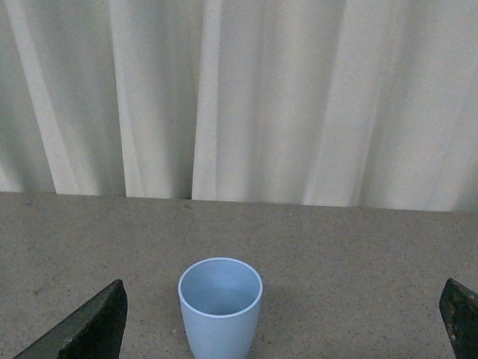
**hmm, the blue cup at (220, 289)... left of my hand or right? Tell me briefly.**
That's left.

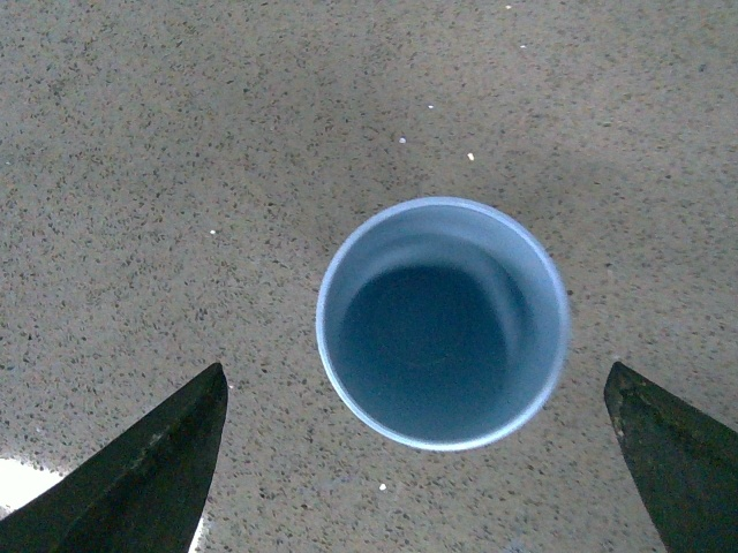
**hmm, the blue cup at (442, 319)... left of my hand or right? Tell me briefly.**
That's right.

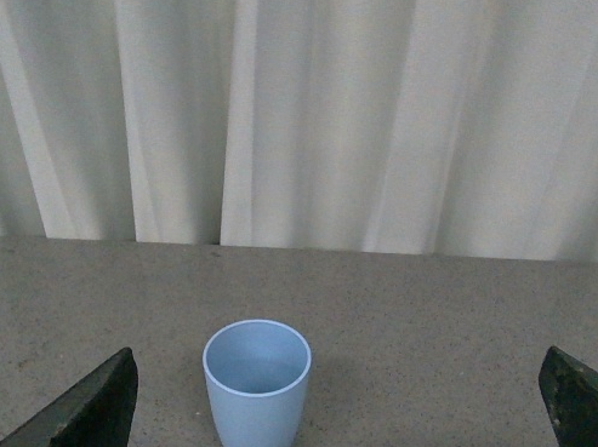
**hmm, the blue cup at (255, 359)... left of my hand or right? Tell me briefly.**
That's left.

